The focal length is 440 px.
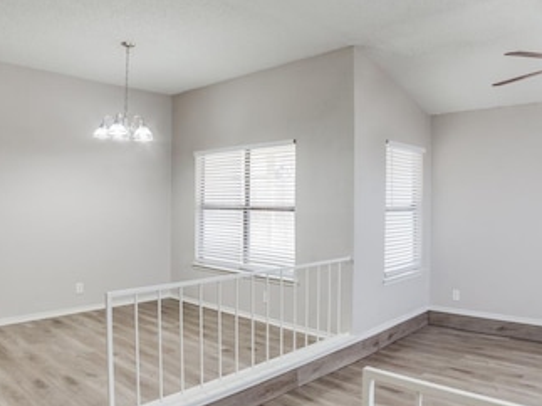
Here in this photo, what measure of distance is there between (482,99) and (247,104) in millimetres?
2556

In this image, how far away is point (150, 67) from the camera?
485 cm

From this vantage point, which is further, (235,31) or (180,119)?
(180,119)

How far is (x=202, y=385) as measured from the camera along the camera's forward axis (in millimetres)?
3006

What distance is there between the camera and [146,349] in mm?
3948

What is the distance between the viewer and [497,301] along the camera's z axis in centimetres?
460

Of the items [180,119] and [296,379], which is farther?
[180,119]

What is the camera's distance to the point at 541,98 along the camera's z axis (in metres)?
4.28

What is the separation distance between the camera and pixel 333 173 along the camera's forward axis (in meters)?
4.12

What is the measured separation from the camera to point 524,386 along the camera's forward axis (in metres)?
3.25

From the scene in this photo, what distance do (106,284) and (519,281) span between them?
4708 millimetres

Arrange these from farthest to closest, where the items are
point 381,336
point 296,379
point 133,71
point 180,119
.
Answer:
point 180,119 > point 133,71 > point 381,336 > point 296,379

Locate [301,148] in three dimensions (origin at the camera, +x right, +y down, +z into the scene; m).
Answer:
(0.33, -0.55, 4.42)

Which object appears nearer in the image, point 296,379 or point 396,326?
point 296,379

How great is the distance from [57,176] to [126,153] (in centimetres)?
83

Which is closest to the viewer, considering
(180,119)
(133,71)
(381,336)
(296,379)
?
(296,379)

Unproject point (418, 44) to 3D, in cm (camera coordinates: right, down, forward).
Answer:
(133, -141, 381)

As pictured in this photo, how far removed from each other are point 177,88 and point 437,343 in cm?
423

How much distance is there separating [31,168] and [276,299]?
9.76 feet

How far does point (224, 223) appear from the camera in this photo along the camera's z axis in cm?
535

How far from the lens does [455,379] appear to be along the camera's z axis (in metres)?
3.44

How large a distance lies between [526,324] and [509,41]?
2.85 meters

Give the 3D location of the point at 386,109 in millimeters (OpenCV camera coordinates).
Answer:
(1183, -933, 4342)
